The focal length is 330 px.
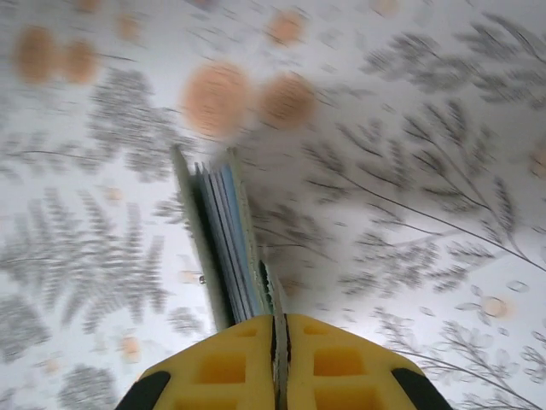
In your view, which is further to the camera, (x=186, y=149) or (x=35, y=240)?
(x=35, y=240)

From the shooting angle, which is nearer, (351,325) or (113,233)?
(351,325)

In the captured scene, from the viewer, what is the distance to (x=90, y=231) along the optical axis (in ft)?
0.73

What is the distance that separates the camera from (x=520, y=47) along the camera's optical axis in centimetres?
14.0

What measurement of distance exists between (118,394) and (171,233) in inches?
4.79

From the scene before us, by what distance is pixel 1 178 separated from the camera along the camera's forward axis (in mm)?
248

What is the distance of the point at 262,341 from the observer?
0.07 metres

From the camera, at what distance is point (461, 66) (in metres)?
0.15

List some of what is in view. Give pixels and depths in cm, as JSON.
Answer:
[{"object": "card holder", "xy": [215, 248], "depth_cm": 17.2}]

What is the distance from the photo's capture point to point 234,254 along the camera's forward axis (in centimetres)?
16.6

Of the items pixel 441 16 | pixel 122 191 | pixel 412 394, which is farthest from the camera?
pixel 122 191

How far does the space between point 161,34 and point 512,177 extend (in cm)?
19.9

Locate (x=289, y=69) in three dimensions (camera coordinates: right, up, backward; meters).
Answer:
(0.007, 0.070, -0.172)

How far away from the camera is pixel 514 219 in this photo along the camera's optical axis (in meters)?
0.14

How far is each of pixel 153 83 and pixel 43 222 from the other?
0.432 feet

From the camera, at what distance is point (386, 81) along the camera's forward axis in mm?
158

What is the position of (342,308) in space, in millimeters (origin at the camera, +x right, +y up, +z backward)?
(35, -54, -171)
